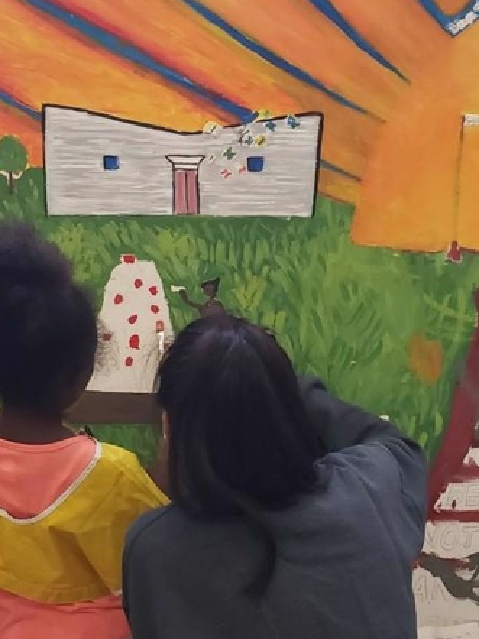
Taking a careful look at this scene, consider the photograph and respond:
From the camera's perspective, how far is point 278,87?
4.47 feet

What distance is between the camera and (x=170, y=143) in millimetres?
1370

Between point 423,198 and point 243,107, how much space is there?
0.28 metres

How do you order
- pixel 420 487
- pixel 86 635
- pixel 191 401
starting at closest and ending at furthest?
pixel 191 401 < pixel 420 487 < pixel 86 635

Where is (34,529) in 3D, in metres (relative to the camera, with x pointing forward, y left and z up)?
(1.26, 0.25, -0.26)

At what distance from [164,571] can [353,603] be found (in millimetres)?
184

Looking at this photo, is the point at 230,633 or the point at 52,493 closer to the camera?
the point at 230,633

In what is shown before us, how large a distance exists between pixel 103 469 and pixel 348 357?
40cm

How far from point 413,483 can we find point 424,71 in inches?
23.1

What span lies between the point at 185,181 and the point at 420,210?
0.33 meters

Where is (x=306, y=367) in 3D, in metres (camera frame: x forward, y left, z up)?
(1.46, -0.09, -0.07)

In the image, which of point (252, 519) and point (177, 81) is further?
point (177, 81)

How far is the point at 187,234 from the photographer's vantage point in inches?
55.5

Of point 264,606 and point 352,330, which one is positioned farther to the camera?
point 352,330

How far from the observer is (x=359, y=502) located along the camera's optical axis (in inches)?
38.2

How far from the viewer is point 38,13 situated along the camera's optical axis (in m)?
1.31

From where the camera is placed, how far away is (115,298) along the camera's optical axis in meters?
1.42

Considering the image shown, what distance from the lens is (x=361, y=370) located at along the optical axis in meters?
1.46

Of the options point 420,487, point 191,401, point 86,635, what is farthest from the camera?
point 86,635

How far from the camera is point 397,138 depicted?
1.40m

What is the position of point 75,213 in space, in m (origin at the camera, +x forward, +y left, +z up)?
(1.39, 0.22, 0.14)

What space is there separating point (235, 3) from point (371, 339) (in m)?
0.49

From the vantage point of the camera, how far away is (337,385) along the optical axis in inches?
57.7
